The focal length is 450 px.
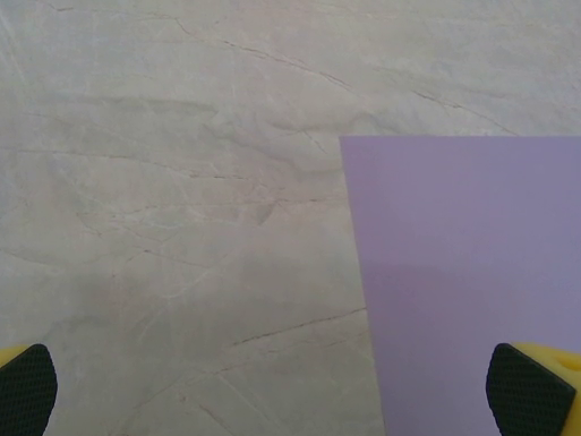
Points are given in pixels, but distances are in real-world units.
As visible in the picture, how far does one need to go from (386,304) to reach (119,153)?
0.124 meters

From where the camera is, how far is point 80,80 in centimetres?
20.5

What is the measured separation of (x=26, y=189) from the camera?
17.2cm

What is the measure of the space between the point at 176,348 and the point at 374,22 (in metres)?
0.200

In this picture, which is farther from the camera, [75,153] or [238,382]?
[75,153]

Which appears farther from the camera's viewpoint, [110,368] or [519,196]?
[519,196]

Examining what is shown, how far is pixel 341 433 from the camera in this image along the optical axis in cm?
13.6

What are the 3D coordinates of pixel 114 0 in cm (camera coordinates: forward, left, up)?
(24.2, 10.0, 12.4)

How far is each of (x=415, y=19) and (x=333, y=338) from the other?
0.189 m

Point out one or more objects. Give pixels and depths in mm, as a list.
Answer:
- sheet [498,290]: 165 mm

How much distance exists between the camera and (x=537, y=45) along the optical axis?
9.68 inches

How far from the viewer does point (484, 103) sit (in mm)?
219

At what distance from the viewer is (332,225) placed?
0.175 meters

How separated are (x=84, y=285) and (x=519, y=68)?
23.3 cm

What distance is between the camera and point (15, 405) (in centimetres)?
8.0

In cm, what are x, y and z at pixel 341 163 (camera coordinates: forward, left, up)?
(19.2, -2.2, 2.3)

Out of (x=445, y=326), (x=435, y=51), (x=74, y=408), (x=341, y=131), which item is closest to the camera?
(x=74, y=408)

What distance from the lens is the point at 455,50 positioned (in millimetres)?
238
